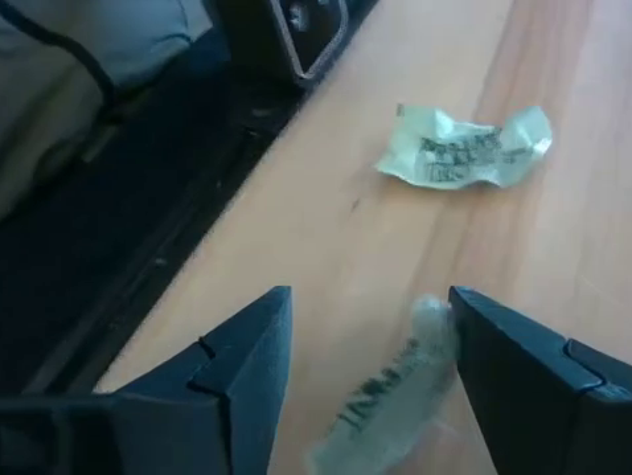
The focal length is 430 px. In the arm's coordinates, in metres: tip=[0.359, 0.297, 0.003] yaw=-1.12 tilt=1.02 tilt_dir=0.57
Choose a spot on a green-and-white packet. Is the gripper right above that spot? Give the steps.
Green-and-white packet: at (448, 154)
Where the gripper would land: (384, 325)
Gap right in the image ~ 0.025 m
Gap up in the image ~ 0.057 m
Image right, in the arm's axes = (cos(yaw), sin(yaw)) = (cos(-1.12), sin(-1.12)) = (0.436, -0.900)
Image up, in the arm's axes = (-sin(yaw), cos(yaw)) = (0.900, 0.436)
Move = gap right * image right + gap up * image up = 0.025 * (0.436, -0.900) + 0.057 * (0.900, 0.436) = (0.062, 0.002) m
Target = tip + move = (0.359, 0.297) + (0.062, 0.002) = (0.421, 0.299) m
Distance to move = sqrt(0.062**2 + 0.002**2) = 0.062 m
Lined up (within 0.02 m)? 0.062 >= 0.02, so no
